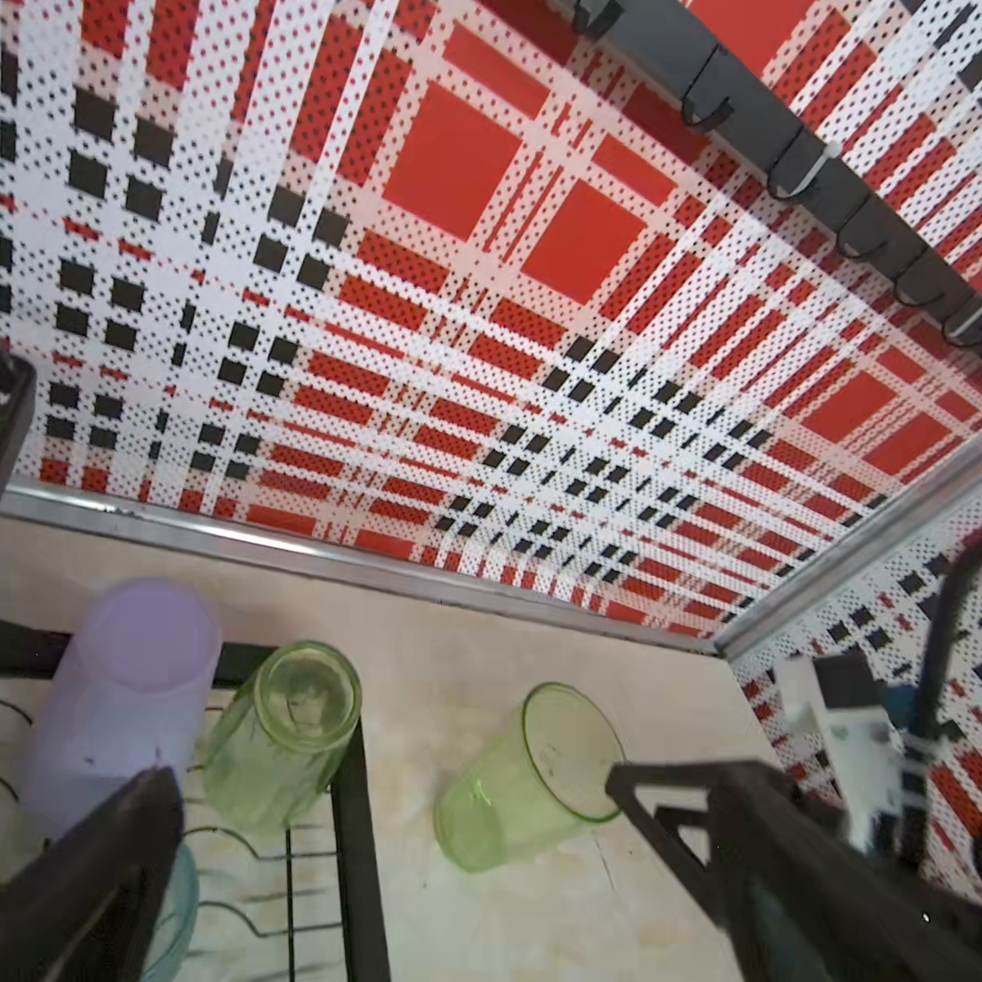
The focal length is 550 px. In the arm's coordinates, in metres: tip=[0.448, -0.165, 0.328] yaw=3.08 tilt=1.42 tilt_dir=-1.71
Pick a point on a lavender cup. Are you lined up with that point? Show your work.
Lavender cup: pixel (128, 704)
Where the gripper would land if lowered straight down: below the image
Offset right in the image ≈ -0.063 m
Offset up in the image ≈ 0.090 m
Image right, in the arm's axes = (cos(yaw), sin(yaw)) = (cos(3.08), sin(3.08)) = (-0.998, 0.062)
Image up, in the arm's axes = (-sin(yaw), cos(yaw)) = (-0.062, -0.998)
Move = offset right · image right + offset up · image up = -0.063 · (-0.998, 0.062) + 0.090 · (-0.062, -0.998) = (0.057, -0.094) m
Target = tip + move = (0.448, -0.165) + (0.057, -0.094) = (0.505, -0.259) m
Distance to move = √(0.057² + (-0.094)²) = 0.110 m
Lined up (within 0.02 m)? 0.110 ≥ 0.02, so no
